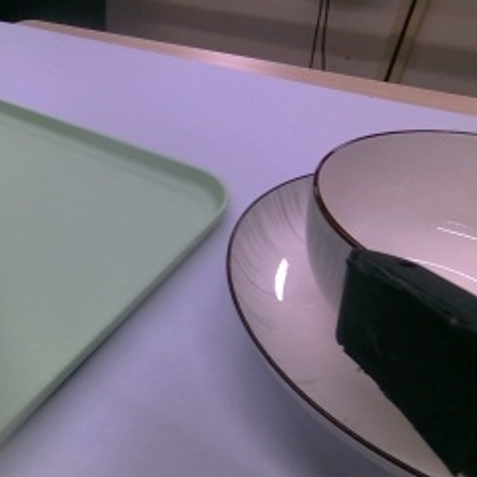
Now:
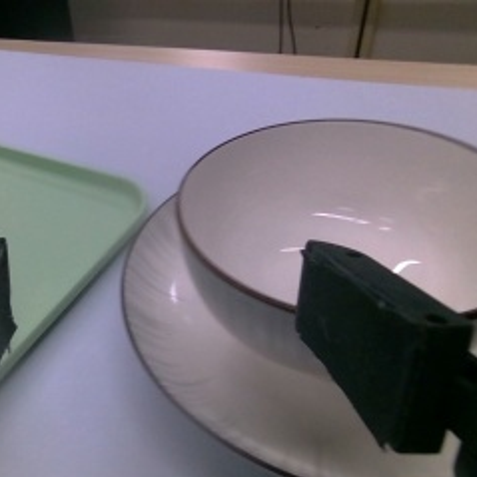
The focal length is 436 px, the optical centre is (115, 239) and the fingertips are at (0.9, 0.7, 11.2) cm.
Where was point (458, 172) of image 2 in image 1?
out of view
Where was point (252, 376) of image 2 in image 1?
[357, 382]
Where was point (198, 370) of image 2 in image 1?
[302, 370]
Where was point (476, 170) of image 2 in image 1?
out of view
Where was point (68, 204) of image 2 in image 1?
[141, 191]
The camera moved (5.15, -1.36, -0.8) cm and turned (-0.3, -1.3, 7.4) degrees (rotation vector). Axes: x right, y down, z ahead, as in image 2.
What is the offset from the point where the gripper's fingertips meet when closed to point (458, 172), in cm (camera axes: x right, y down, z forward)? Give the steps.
In image 1: out of view, so can't triangulate
Estimated depth: about 16.0 cm
Right of the camera: about 12.8 cm
Down from the camera: about -2.5 cm
Offset = (right, down, depth) - fingertips = (12.8, -2.5, 16.0) - (0.9, 0.7, 11.2) = (11.9, -3.2, 4.8) cm
Is that point where the fingertips would close? no
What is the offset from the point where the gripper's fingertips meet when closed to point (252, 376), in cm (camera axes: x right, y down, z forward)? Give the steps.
In image 1: (357, 382)
Lens distortion: small
With the camera's turn undone = (357, 382) rotated by (0.3, 1.3, -7.4) degrees = (386, 348)
Shift in x = 386 - 252 = 134 px
Pixels from centre = 386 - 115 = 271 px
Depth = (focal length * move right - pixels from centre * move ahead) / shift = (436 * 5.15 - 271 * (-0.8)) / 134 = (2245.4 - (-216.8)) / 134 = 2462.2 / 134 = 18.4 cm
Right of the camera = (x - centre x) * depth / focal length = (252 - 115) * 18.4 / 436 = 5.8 cm
Down from the camera = (y - centre y) * depth / focal length = (376 - 239) * 18.4 / 436 = 5.8 cm
Offset = (right, down, depth) - fingertips = (5.8, 5.8, 18.4) - (0.9, 0.7, 11.2) = (4.9, 5.1, 7.2) cm
Is that point where the fingertips would close? no
